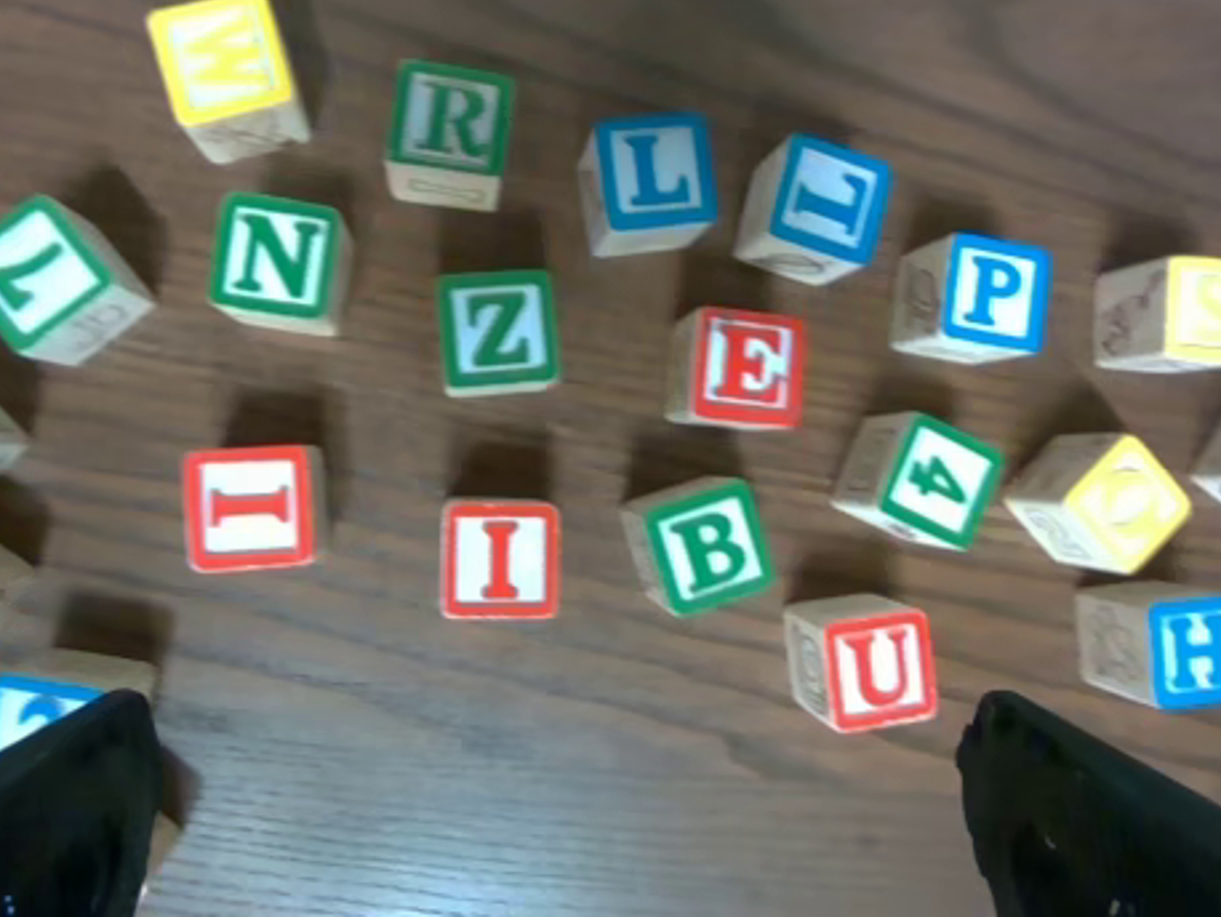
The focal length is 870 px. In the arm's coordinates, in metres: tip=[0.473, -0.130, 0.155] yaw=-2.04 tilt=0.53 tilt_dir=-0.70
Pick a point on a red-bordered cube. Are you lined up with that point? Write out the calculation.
Red-bordered cube: pixel (497, 531)
Going straight down, the gripper lands at: (479, 595)
Gap right in the image ≈ 0.004 m
Gap up in the image ≈ 0.017 m
Image right, in the arm's axes = (cos(yaw), sin(yaw)) = (cos(-2.04), sin(-2.04)) = (-0.452, -0.892)
Image up, in the arm's axes = (-sin(yaw), cos(yaw)) = (0.892, -0.452)
Move = gap right * image right + gap up * image up = 0.004 * (-0.452, -0.892) + 0.017 * (0.892, -0.452) = (0.013, -0.011) m
Goal = tip + move = (0.473, -0.130) + (0.013, -0.011) = (0.486, -0.141) m
Length of the move = sqrt(0.013^2 + (-0.011)^2) = 0.017 m
Lined up (within 0.02 m)? 0.017 < 0.02, so yes
